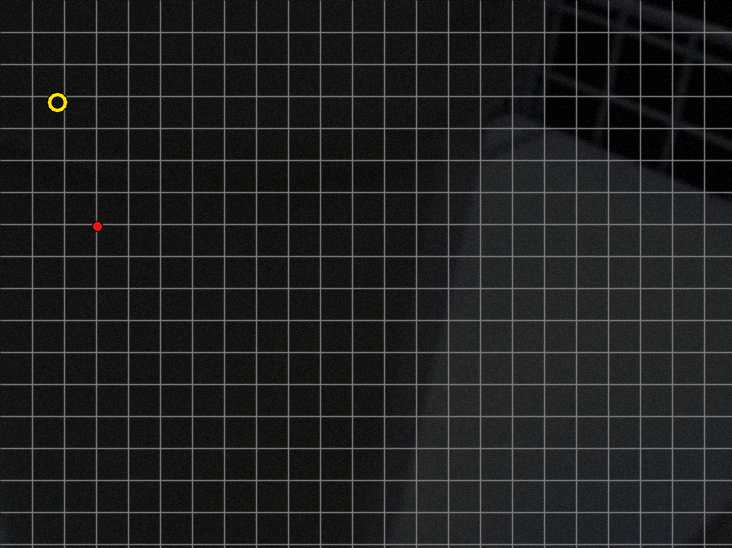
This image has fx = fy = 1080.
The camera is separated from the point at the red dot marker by one hundred twenty-five millimetres.
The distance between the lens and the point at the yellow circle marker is one hundred thirteen millimetres.
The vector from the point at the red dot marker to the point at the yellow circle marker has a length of eighteen millimetres.
